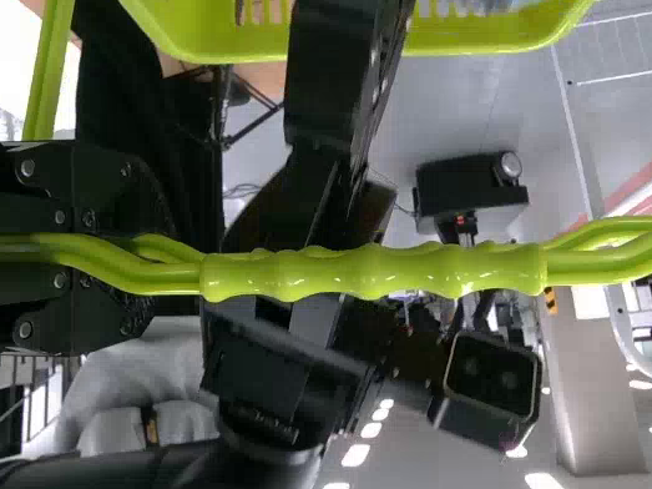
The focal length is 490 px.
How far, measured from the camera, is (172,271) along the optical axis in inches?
5.94

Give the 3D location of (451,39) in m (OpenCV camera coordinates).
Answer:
(0.095, -0.155, 0.366)

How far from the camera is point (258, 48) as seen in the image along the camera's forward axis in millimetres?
391

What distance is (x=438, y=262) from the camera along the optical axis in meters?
0.136

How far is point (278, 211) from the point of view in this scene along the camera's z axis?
181 millimetres

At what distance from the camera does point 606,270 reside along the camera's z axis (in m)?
0.137

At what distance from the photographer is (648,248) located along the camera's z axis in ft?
0.442

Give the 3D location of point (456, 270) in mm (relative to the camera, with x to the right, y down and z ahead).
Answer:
(36, 7, 134)

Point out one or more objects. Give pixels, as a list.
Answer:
- basket handle (364, 272)

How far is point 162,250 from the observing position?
6.26 inches

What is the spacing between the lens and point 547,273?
137mm
